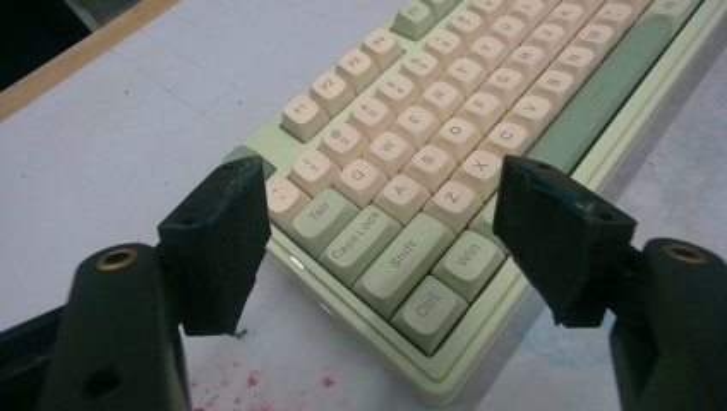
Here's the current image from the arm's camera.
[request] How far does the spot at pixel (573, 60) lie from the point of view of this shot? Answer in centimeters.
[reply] It's about 17.0 cm away.
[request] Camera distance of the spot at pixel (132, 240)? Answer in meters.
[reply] Roughly 0.205 m.
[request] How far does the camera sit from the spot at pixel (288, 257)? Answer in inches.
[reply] I'd say 6.0 in.
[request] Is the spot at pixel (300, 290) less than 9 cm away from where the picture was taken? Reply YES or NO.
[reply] NO.
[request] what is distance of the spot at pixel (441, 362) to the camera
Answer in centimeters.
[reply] Looks like 12.3 cm.
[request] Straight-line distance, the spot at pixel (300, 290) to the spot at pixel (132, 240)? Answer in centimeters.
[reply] I'd say 10.7 cm.
